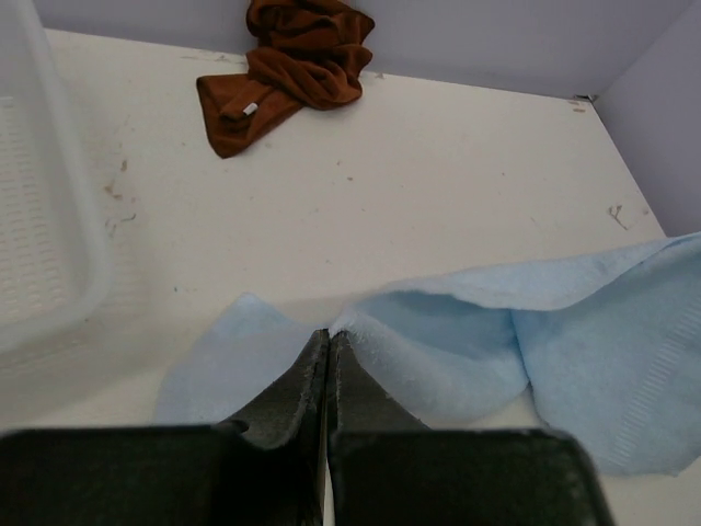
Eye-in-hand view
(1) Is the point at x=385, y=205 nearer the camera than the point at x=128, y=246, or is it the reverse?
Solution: The point at x=128, y=246
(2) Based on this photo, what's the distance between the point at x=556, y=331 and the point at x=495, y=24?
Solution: 48.4 centimeters
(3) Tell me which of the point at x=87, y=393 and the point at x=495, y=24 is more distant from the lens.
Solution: The point at x=495, y=24
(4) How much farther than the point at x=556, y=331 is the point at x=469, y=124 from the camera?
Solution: 22.5 centimeters
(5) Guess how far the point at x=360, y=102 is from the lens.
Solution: 61.0 centimeters
